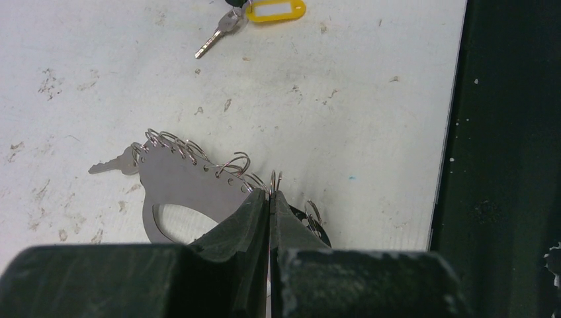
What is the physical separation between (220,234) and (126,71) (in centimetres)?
23.4

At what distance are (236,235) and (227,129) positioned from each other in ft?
0.473

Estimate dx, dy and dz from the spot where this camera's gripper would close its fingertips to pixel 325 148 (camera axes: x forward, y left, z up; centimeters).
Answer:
(4.9, -3.8, 2.6)

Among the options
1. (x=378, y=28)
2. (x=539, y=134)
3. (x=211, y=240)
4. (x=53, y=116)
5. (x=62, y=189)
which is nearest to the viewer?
(x=211, y=240)

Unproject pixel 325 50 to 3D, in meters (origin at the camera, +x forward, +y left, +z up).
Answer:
(0.220, -0.036, 0.086)

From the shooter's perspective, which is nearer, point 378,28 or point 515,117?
point 515,117

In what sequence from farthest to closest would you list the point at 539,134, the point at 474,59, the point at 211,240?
the point at 474,59, the point at 539,134, the point at 211,240

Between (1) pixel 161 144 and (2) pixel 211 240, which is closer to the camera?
(2) pixel 211 240

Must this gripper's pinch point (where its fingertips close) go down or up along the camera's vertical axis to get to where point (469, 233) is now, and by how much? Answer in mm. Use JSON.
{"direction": "down", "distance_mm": 25}

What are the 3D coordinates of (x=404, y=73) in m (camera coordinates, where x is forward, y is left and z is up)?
(0.201, -0.089, 0.063)

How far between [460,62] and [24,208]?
0.361 metres

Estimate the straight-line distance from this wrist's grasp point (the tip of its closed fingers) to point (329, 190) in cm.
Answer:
5.6

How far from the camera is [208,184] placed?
0.620 feet

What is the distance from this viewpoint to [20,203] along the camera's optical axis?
0.243 m

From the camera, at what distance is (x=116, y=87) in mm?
255

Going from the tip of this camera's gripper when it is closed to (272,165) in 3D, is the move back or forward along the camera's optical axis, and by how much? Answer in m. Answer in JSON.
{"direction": "forward", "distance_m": 0.054}

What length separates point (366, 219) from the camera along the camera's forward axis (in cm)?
18.0

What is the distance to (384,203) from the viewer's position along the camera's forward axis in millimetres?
181

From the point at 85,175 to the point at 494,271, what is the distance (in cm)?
29.7

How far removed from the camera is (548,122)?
172mm

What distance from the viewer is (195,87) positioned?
23.6 centimetres

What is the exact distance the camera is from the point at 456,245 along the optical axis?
0.166 metres

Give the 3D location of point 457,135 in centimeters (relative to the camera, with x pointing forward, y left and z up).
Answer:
(18.2, -11.5, 1.7)

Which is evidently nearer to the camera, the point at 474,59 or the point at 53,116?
the point at 474,59

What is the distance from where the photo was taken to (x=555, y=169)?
0.165m

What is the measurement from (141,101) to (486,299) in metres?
0.280

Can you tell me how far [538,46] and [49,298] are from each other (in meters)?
0.265
